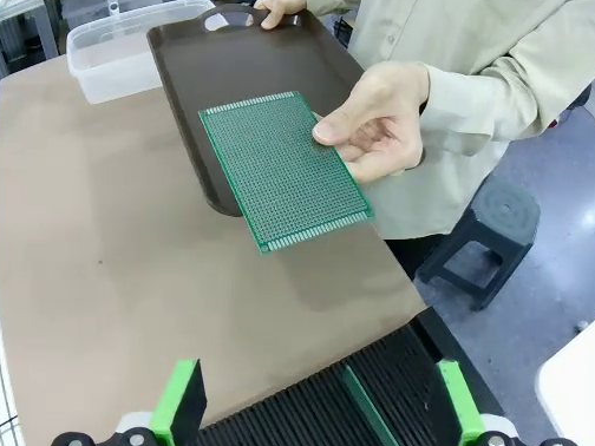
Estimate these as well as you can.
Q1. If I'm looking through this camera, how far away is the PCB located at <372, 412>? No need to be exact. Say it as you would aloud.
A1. Forty-three centimetres

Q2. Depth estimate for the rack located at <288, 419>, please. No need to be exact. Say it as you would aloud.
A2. Forty-six centimetres

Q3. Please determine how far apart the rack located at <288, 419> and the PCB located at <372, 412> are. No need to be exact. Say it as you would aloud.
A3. Ten centimetres

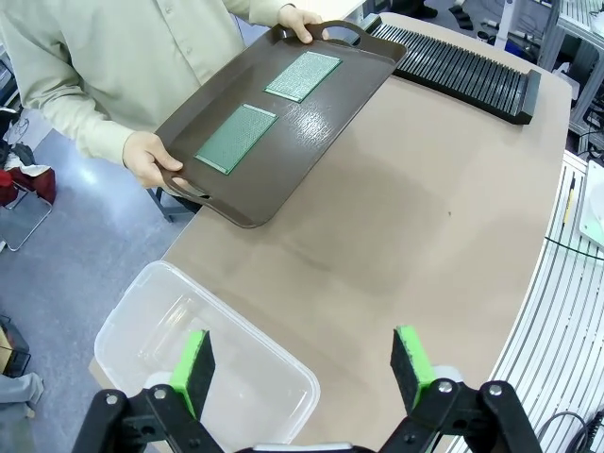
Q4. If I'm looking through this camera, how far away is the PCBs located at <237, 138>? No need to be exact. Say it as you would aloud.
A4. Forty-nine centimetres

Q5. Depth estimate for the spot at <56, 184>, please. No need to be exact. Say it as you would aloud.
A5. Two hundred centimetres

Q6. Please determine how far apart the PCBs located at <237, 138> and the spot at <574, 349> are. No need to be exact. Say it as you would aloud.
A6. Seventy-eight centimetres

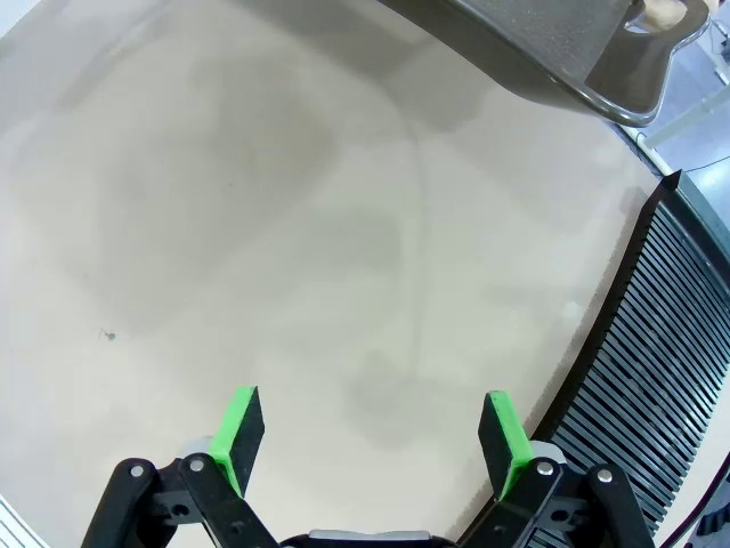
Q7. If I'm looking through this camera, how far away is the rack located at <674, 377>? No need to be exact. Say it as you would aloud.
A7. Twenty-seven centimetres

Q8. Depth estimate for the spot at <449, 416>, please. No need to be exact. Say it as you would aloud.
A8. Twenty-seven centimetres

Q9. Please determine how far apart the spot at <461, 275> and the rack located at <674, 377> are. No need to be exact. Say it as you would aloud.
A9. Twenty-two centimetres

